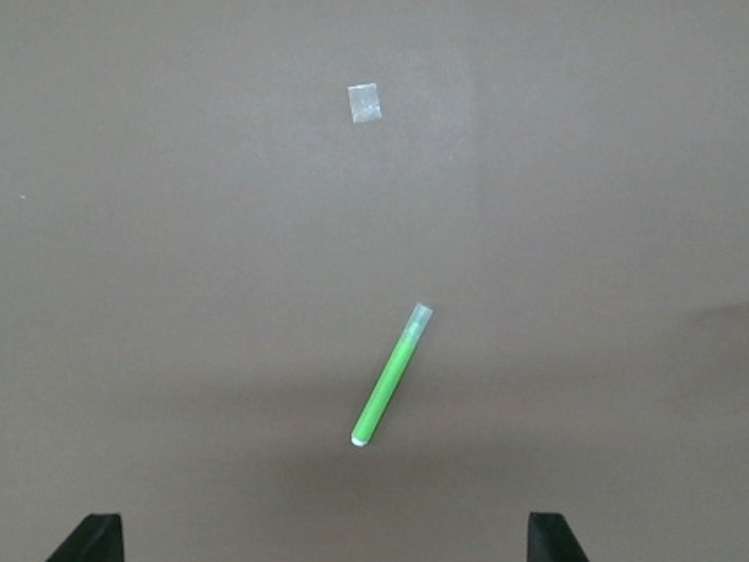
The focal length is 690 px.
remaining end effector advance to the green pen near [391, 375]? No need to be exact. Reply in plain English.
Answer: About 41 centimetres, forward only.
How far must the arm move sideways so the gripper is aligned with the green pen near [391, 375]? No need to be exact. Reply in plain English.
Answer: Probably 3 centimetres to the right.
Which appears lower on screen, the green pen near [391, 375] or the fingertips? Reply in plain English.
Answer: The fingertips are lower in the picture.
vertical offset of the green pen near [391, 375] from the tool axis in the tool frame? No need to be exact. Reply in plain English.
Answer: Move 6 centimetres down.
